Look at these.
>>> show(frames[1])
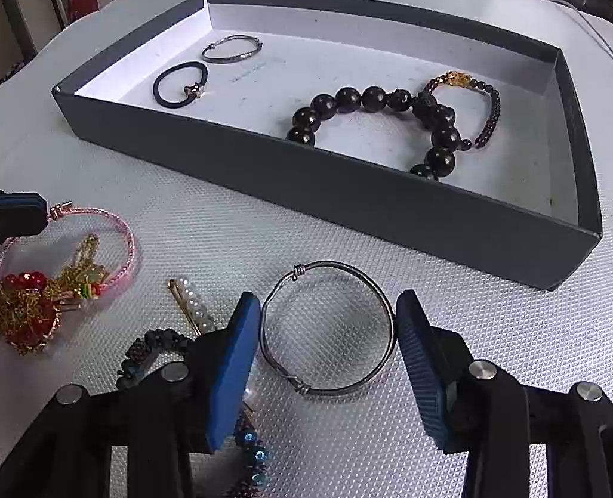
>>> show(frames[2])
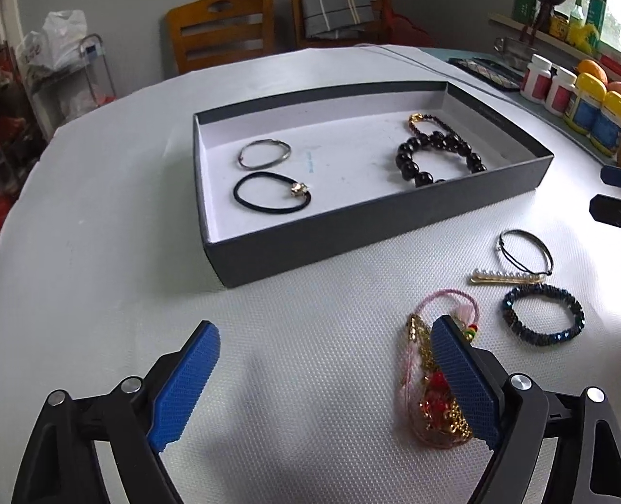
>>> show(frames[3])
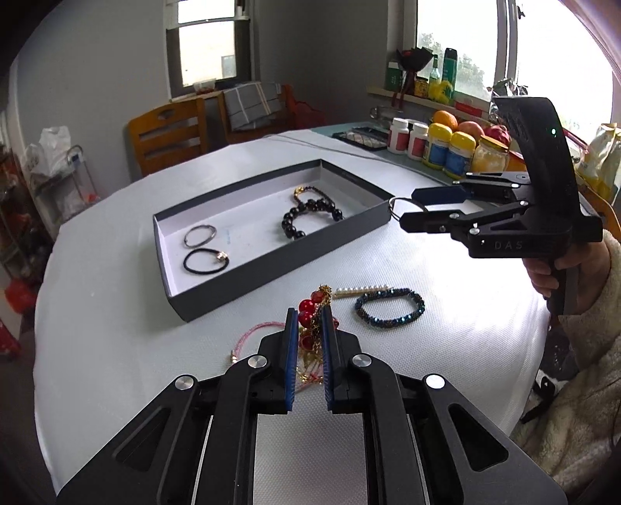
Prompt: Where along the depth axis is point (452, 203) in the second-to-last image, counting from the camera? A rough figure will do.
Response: about 186 millimetres

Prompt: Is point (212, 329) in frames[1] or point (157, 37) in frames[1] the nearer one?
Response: point (212, 329) in frames[1]

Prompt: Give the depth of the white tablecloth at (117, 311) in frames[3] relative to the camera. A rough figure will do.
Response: about 209 millimetres

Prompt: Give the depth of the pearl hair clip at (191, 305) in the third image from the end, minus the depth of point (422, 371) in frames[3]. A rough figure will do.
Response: -37 millimetres

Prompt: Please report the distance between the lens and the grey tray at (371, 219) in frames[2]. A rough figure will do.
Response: about 167 millimetres

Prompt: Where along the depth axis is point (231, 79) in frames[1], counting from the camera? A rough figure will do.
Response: about 227 millimetres

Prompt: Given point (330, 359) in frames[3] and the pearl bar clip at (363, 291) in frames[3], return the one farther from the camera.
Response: the pearl bar clip at (363, 291) in frames[3]

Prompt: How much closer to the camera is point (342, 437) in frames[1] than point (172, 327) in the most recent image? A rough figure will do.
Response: 93 millimetres

